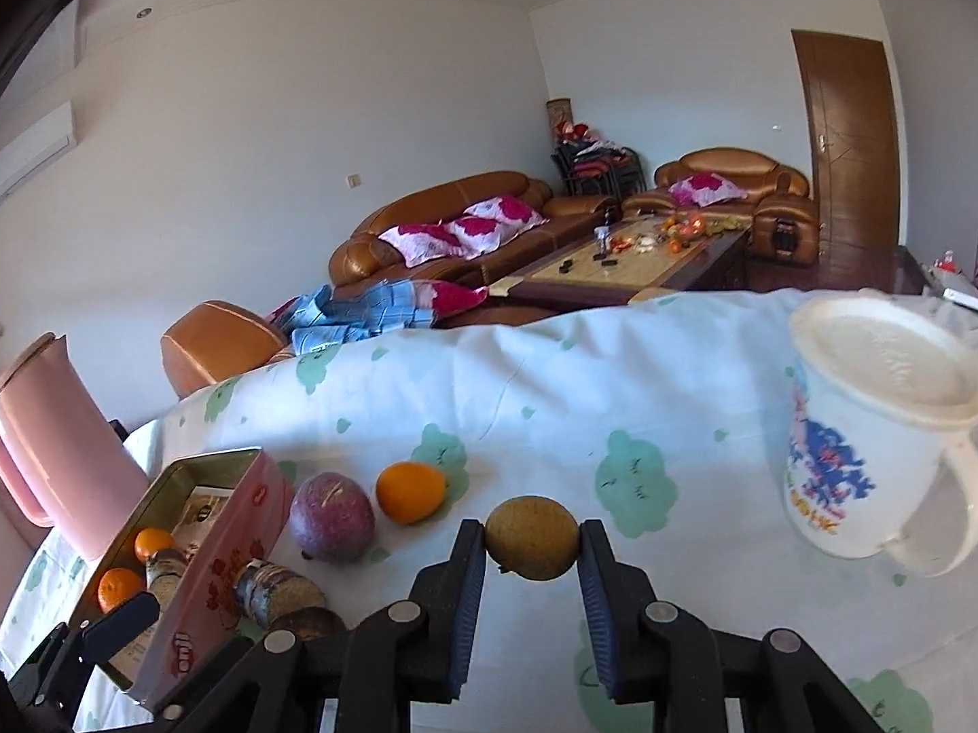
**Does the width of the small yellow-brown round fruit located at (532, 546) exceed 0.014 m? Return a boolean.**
True

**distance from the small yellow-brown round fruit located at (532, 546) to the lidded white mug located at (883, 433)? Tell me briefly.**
Estimated: 0.125 m.

